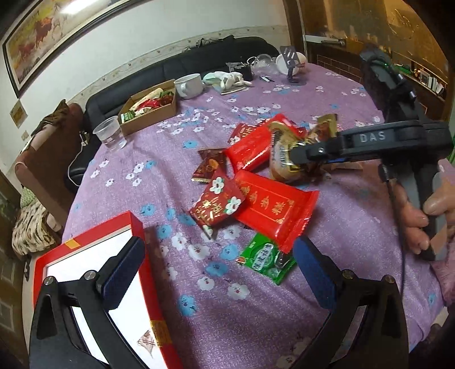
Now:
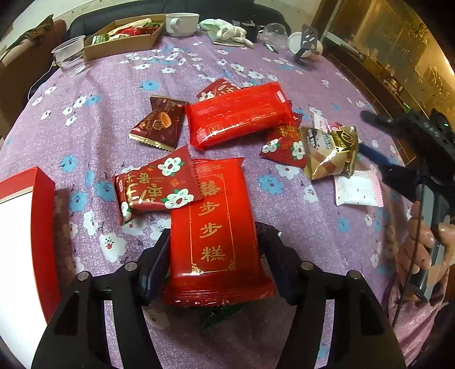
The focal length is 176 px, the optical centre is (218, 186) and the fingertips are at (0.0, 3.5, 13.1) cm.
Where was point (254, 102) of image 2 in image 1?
[269, 133]
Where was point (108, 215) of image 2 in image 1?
[192, 233]
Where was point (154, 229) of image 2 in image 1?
[225, 232]
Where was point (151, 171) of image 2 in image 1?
[208, 196]
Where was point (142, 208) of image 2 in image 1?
[215, 223]
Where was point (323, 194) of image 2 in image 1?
[341, 176]
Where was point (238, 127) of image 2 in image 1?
[263, 154]
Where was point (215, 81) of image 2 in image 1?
[236, 127]
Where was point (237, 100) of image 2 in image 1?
[257, 136]
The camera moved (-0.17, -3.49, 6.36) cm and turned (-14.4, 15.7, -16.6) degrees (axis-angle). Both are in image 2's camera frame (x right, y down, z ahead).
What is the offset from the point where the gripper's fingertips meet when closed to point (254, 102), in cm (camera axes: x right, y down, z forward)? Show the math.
In image 1: (269, 133)
Lens distortion: too large to triangulate
Estimated depth ~ 15.5 cm
Right of the camera ~ 3.5 cm
Down from the camera ~ -8.2 cm
Offset = (right, down, depth) - fingertips = (3.5, -8.2, 15.5) - (0.0, 3.5, 13.1) = (3.5, -11.7, 2.4) cm
Between the fingers? no
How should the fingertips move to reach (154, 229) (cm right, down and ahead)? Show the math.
In image 1: (225, 232)
Lens distortion: small
Without the rotation = (225, 232) rotated by (14.4, -15.7, 16.6) degrees = (170, 181)
Parallax in y = 181 - 229 = -48 px
Pixels from centre = 181 - 186 = -5 px
Depth = (focal length * move down - pixels from centre * move ahead) / parallax = (176 * (-3.49) - (-5) * 6.36) / (-48) = (-614.24 - (-31.8)) / (-48) = -582.44 / (-48) = 12.1 cm
Right of the camera ~ -4.7 cm
Down from the camera ~ 3.2 cm
Offset = (right, down, depth) - fingertips = (-4.7, 3.2, 12.1) - (0.0, 3.5, 13.1) = (-4.7, -0.3, -1.0) cm
Between the fingers? maybe
